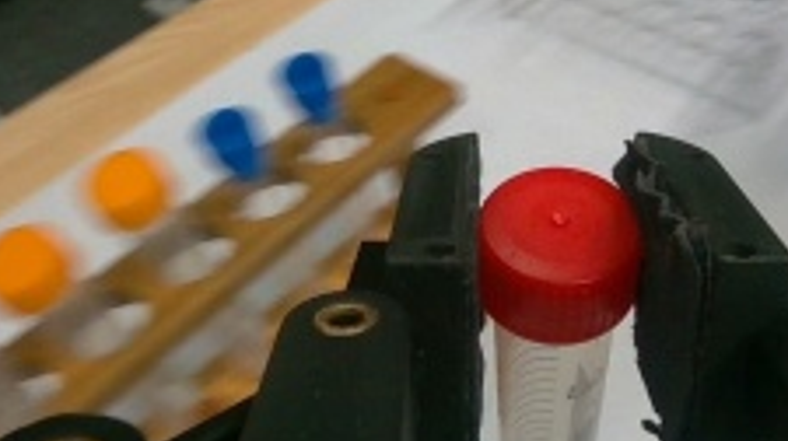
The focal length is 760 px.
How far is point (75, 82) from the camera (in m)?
0.46
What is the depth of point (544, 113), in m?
0.38
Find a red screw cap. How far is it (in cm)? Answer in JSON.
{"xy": [558, 225], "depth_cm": 9.0}
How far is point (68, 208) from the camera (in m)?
0.36
